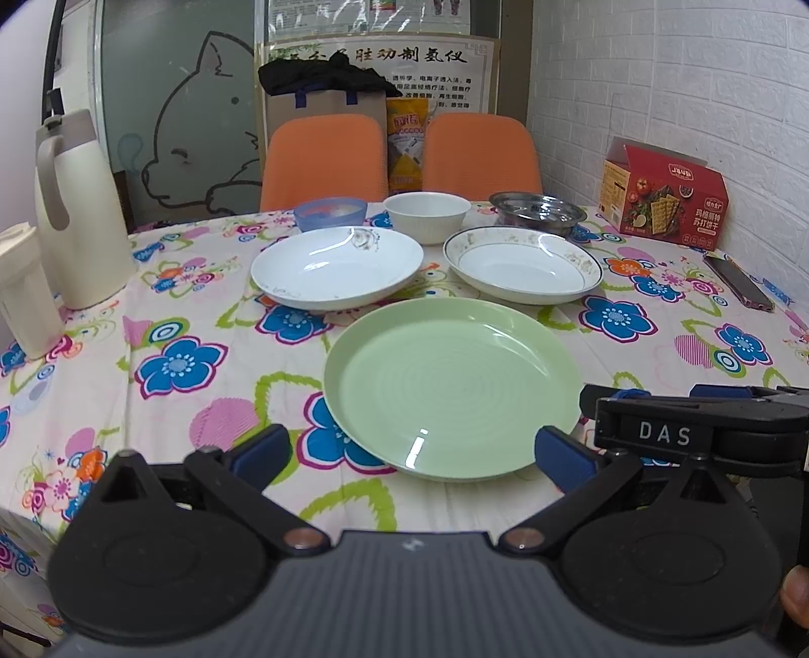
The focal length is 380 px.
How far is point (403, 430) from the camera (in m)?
0.225
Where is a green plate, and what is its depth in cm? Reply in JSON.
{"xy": [445, 387], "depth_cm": 25.8}
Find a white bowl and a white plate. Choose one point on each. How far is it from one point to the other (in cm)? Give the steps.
White bowl: pixel (428, 218), depth ≈ 41.5 cm
White plate: pixel (338, 268), depth ≈ 40.3 cm
Difference in the image plane ≈ 11.6 cm
Depth difference = 41.5 - 40.3 = 1.2 cm
Straight-line distance = √(difference in the image plane² + depth difference²) = √(11.6² + 1.2²) = 11.7 cm
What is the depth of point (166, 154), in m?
1.203
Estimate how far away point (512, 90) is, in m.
1.228
